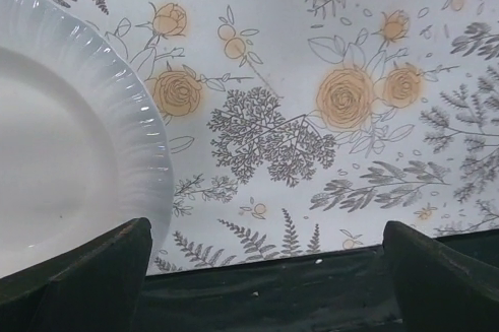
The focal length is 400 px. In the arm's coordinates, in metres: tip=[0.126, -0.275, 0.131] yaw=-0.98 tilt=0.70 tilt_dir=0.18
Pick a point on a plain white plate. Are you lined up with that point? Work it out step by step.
Plain white plate: at (46, 138)
Spot straight below the gripper: (213, 171)
Error right in the image ~ -0.091 m
Error up in the image ~ 0.024 m
Image right, in the arm's axes = (cos(yaw), sin(yaw)) = (cos(-0.98), sin(-0.98)) = (0.557, -0.830)
Image up, in the arm's axes = (-sin(yaw), cos(yaw)) = (0.830, 0.557)
Move = error right * image right + error up * image up = -0.091 * (0.557, -0.830) + 0.024 * (0.830, 0.557) = (-0.031, 0.089) m
Target = tip + move = (0.126, -0.275) + (-0.031, 0.089) = (0.095, -0.186) m
Length of the move = sqrt((-0.031)**2 + 0.089**2) = 0.094 m
Lined up (within 0.02 m)? 0.094 >= 0.02, so no
